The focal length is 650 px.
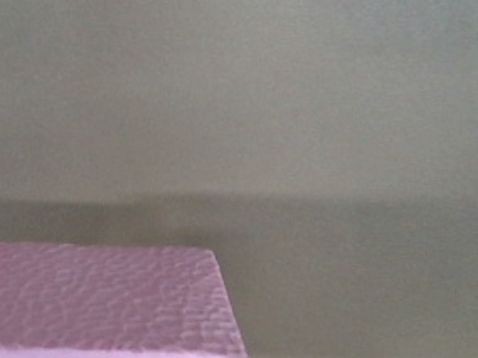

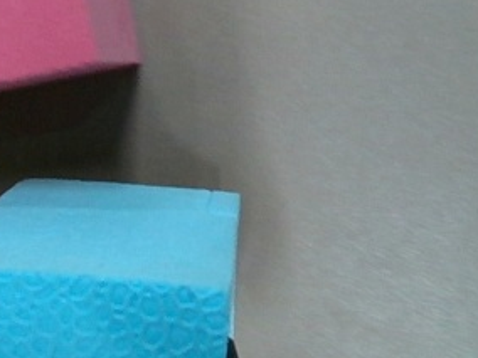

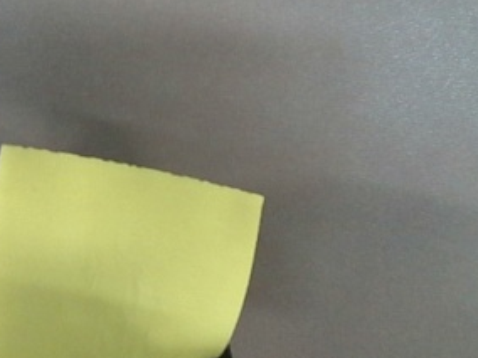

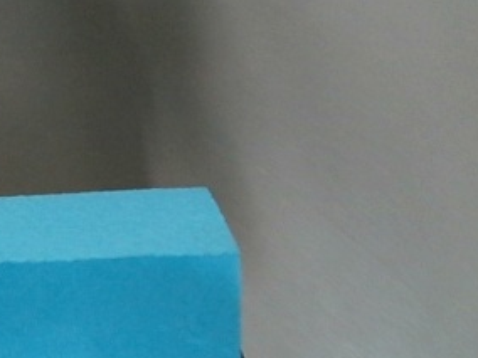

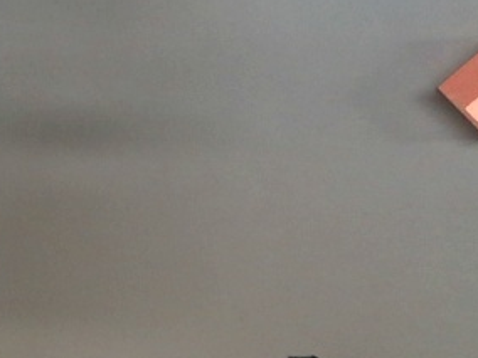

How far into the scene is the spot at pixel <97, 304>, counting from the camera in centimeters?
It's 59.5 cm away.

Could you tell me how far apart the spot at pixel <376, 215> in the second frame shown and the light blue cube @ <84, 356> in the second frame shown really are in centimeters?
It comes to 10.3 cm.

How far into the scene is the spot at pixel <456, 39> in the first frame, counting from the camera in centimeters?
Roughly 22.0 cm from the viewpoint.

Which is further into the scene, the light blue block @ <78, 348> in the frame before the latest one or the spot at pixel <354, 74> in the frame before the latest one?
The spot at pixel <354, 74> in the frame before the latest one is the more distant one.

